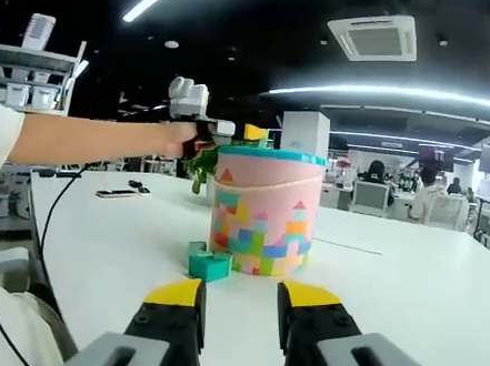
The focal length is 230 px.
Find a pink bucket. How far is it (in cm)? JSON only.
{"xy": [267, 195], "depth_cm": 34.7}
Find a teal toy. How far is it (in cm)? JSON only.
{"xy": [208, 266], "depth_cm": 31.6}
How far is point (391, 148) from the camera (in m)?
4.999
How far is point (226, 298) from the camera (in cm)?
27.7
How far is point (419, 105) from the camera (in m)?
3.626
